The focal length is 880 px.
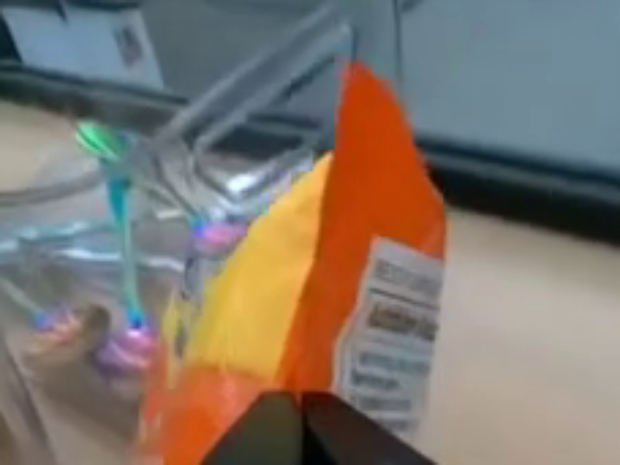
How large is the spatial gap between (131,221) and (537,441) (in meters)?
0.188

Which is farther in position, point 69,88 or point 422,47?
point 422,47

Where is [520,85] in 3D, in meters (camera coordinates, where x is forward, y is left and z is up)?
(2.246, -0.505, 0.357)

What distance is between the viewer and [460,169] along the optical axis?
34.1cm

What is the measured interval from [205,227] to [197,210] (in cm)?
2.6

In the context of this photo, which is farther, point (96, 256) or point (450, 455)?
point (96, 256)

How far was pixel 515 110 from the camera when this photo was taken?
7.069 ft

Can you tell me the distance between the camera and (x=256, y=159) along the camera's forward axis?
0.415m

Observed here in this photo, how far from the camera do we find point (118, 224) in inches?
14.28

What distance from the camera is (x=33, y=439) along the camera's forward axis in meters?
0.259

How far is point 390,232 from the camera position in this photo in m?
0.125

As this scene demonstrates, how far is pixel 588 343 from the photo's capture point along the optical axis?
0.906 ft

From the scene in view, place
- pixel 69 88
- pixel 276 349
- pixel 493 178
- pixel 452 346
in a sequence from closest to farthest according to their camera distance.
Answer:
pixel 276 349 → pixel 452 346 → pixel 493 178 → pixel 69 88

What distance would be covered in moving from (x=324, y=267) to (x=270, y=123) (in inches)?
12.04

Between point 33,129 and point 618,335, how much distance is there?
14.85 inches

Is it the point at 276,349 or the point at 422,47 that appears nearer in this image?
the point at 276,349

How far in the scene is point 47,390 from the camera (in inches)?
12.41

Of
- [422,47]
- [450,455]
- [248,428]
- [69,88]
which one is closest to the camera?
[248,428]

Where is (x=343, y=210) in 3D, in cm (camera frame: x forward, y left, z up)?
(11.9, -0.4, 0.3)

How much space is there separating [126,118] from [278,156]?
132 millimetres

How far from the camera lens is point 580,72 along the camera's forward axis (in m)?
2.224

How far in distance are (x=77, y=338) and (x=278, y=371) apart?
0.727ft

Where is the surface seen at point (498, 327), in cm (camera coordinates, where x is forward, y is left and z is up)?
(29.1, -6.0, -3.1)
